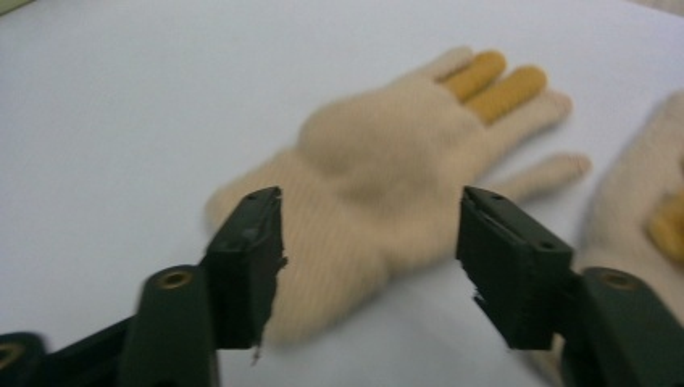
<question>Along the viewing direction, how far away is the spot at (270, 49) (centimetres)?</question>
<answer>Depth: 23.9 centimetres.</answer>
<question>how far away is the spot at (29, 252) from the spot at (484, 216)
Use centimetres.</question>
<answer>19.7 centimetres</answer>
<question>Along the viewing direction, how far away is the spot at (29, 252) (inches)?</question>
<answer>It's 6.4 inches away.</answer>
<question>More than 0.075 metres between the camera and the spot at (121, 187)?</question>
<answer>Yes</answer>
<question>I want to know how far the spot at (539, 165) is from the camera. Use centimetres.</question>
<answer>Close to 17.2 centimetres.</answer>
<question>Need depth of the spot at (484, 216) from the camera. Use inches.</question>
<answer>Close to 3.3 inches.</answer>
